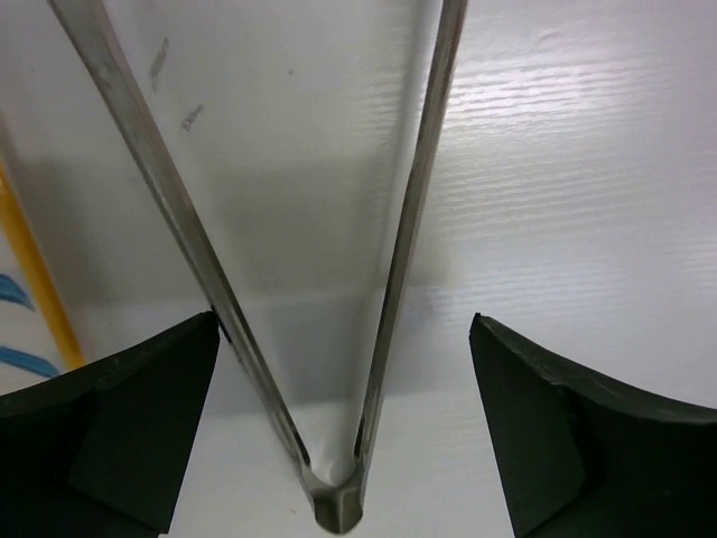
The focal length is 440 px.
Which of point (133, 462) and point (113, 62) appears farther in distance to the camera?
point (113, 62)

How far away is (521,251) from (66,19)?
0.164 m

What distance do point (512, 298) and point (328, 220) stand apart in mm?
78

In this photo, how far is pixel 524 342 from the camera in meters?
0.115

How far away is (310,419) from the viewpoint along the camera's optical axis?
18.7 centimetres

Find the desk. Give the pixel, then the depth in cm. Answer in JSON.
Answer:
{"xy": [560, 168], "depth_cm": 15.3}

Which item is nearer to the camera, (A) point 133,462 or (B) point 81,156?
(A) point 133,462

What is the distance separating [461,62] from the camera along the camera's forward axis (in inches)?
5.43

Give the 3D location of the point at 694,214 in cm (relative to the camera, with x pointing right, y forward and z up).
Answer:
(12.4, 16.3, 2.1)

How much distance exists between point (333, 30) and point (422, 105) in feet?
0.117

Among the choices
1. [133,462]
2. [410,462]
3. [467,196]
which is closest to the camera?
[133,462]

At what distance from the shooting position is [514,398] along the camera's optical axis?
109 mm

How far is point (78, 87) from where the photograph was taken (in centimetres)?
13.3

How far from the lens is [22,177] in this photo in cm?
14.1

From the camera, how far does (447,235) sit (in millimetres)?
160

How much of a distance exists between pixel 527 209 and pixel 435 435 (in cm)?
10.6

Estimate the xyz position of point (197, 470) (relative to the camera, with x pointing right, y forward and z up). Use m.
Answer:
(-0.073, 0.193, -0.089)

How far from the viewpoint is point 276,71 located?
0.135m
